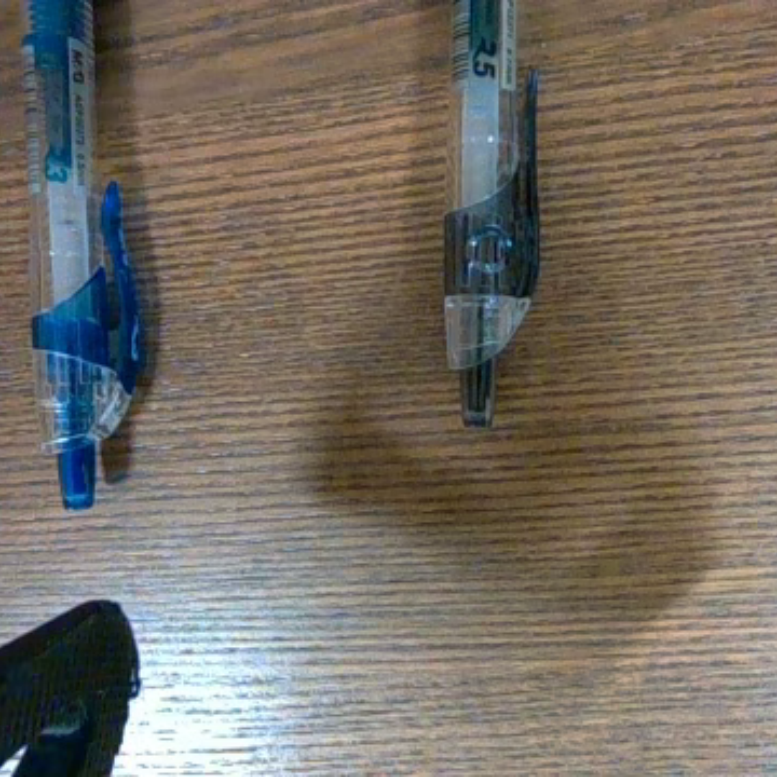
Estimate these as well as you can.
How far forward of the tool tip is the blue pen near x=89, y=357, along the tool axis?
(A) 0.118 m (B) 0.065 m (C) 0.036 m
C
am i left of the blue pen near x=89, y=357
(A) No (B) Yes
A
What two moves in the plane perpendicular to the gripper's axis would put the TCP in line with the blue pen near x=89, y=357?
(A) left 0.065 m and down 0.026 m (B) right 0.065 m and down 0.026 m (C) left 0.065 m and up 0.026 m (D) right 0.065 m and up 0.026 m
C
